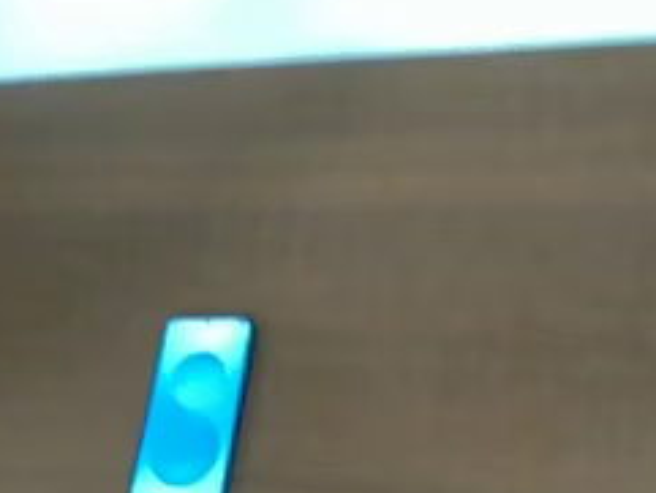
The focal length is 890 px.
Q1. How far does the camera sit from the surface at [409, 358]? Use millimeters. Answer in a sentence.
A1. The depth of the surface at [409, 358] is 629 mm.

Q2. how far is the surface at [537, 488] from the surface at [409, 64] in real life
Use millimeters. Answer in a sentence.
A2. As the crow flies, the surface at [409, 64] to the surface at [537, 488] is 381 mm.

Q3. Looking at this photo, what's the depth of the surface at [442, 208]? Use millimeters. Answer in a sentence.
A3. From the viewpoint of this photo, the surface at [442, 208] is 682 mm away.

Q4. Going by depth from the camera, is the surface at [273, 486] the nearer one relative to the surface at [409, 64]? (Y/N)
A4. Y.

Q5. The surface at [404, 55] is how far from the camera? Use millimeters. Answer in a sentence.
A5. The scene depth at the surface at [404, 55] is 771 mm.

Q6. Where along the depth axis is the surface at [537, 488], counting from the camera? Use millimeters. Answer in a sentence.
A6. The surface at [537, 488] has a depth from the camera of 555 mm.

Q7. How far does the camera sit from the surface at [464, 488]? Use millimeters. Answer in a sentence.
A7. The z-distance from the camera to the surface at [464, 488] is 570 mm.

